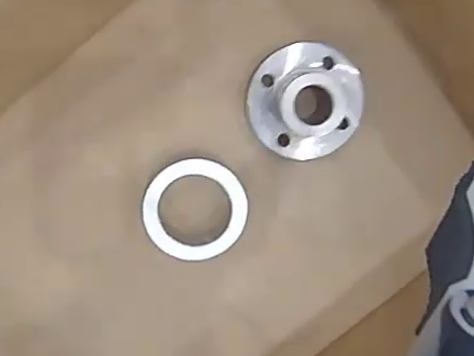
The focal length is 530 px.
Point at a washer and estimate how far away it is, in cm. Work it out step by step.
Position in the image: (194, 167)
Edges: (142, 209), (247, 209)
Size in the image = 247 - 142 = 105 px
Actual size ≈ 5.0 cm
Distance = focal length · actual size / size in the image = 530 · 5.0 / 105 = 25.2 cm
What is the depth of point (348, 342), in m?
0.269
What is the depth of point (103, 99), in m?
0.257
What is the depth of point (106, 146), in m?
0.261
